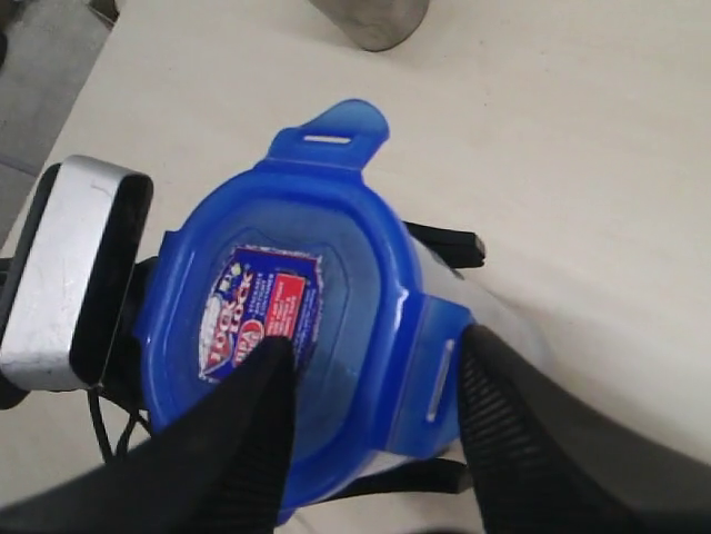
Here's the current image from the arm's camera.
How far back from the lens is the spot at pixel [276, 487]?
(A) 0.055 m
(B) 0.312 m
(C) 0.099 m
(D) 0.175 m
C

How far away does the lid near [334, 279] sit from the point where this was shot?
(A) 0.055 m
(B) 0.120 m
B

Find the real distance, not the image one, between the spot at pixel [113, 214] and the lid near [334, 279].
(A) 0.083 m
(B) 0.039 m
A

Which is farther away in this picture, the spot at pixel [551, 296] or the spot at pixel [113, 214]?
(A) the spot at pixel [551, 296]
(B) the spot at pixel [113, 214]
A

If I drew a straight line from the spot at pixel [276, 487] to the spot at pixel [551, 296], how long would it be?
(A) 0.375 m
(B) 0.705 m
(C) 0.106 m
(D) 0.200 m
D

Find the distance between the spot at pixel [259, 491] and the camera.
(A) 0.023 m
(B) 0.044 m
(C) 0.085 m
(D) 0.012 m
C

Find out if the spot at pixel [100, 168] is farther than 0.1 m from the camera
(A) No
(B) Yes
B

